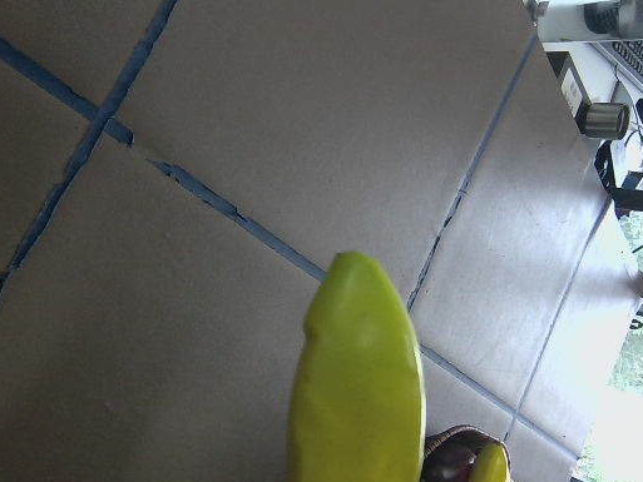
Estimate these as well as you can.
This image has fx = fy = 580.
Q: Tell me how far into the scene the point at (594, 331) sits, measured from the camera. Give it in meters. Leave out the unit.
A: 1.105
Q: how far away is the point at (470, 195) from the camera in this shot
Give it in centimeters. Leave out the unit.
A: 68.4
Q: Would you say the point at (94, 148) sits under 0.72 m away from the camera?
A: yes
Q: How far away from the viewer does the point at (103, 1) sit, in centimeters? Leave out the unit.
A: 34.1
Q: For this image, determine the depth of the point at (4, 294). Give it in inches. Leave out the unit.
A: 13.0
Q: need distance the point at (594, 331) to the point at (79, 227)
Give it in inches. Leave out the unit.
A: 39.9
